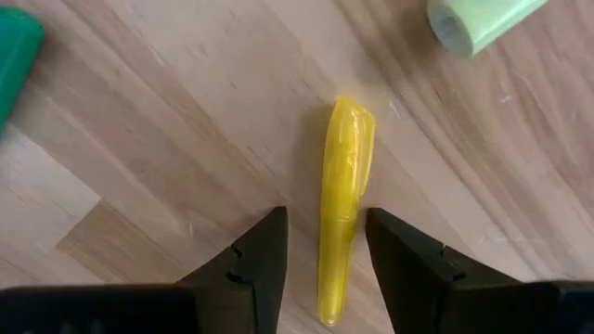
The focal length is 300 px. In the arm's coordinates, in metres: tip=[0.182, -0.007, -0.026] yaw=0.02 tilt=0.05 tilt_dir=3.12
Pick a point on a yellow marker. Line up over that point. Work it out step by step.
Yellow marker: pixel (342, 200)
Going straight down, the gripper lands at: (331, 217)
Offset right in the image ≈ 0.002 m
Offset up in the image ≈ 0.014 m
Image right, in the arm's axes = (cos(yaw), sin(yaw)) = (cos(0.02), sin(0.02)) = (1.000, 0.020)
Image up, in the arm's axes = (-sin(yaw), cos(yaw)) = (-0.020, 1.000)
Move = offset right · image right + offset up · image up = 0.002 · (1.000, 0.020) + 0.014 · (-0.020, 1.000) = (0.002, 0.014) m
Target = tip + move = (0.182, -0.007) + (0.002, 0.014) = (0.184, 0.007) m
Distance to move = √(0.002² + 0.014²) = 0.014 m
Lined up already (within 0.02 m)? 0.014 < 0.02, so yes
